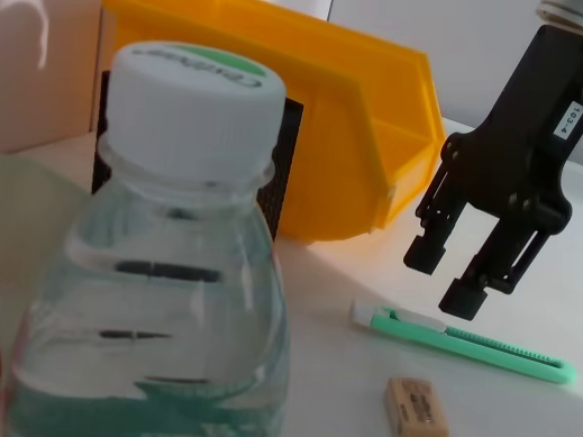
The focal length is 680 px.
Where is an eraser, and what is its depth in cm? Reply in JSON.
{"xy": [418, 421], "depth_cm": 30.4}
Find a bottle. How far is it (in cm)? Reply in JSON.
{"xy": [163, 255], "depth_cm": 13.2}
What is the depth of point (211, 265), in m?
0.14
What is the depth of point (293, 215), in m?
0.45
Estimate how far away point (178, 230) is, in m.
0.13
